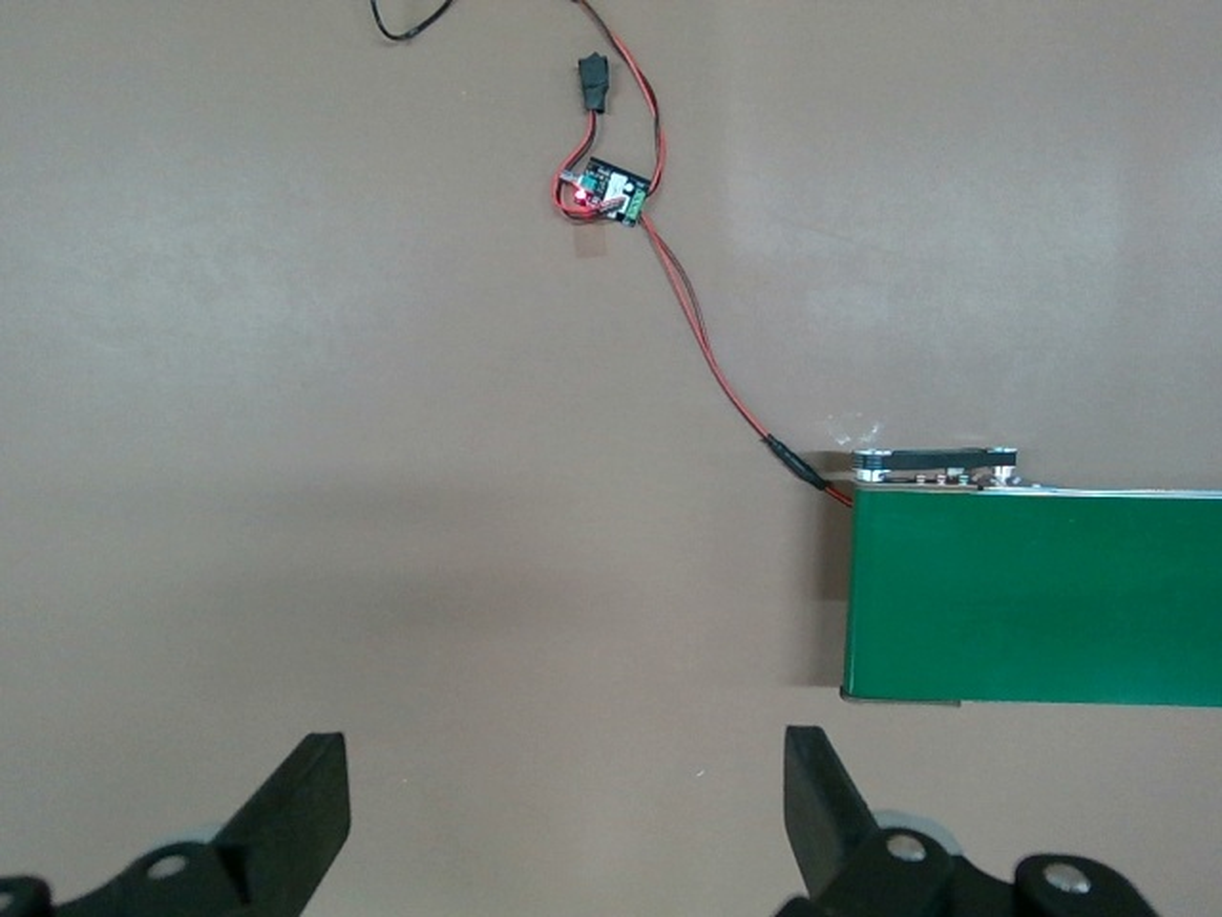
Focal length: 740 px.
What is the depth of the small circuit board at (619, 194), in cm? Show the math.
Real size ≈ 5.0 cm
Endpoints: (580, 177), (642, 205)
Size in the image = √((642 - 580)² + (205 - 177)²) = 68 px
Depth = focal length × real size / size in the image = 740 × 5.0 / 68 = 54.4 cm
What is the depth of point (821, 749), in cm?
13.8
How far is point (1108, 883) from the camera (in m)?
0.093
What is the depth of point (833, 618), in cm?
58.3
